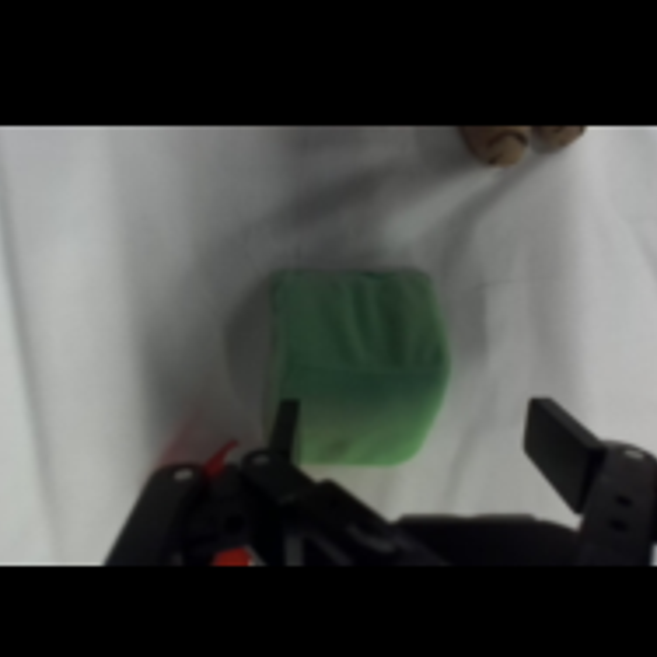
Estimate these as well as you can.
Q: how far the point at (43, 214) from the point at (82, 159)
Use centimetres.
A: 3.1
Q: Report the depth difference of the point at (627, 295) with respect to the point at (43, 214). Use centimetres.
A: 3.4
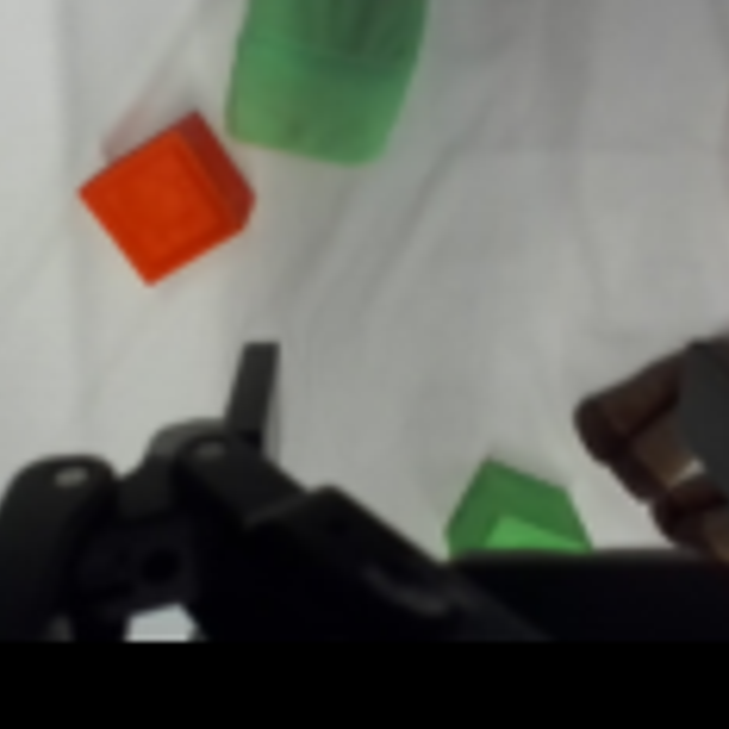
Q: how far the point at (333, 77) from the point at (669, 445)
Use centimetres.
A: 26.0
